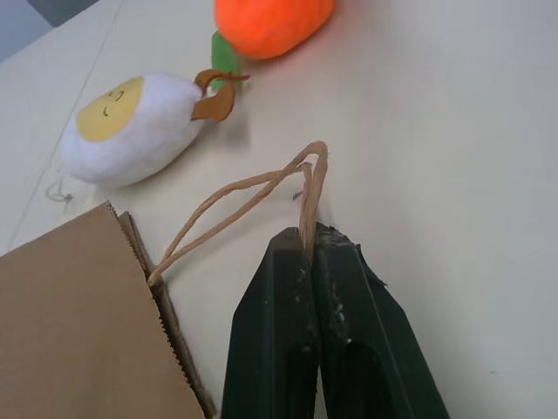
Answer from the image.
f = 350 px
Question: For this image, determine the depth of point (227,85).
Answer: 18.5 cm

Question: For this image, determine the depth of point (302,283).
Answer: 6.7 cm

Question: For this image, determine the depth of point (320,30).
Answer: 21.8 cm

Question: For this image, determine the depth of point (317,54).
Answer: 20.7 cm

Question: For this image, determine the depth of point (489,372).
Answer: 9.7 cm

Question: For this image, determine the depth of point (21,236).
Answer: 24.9 cm

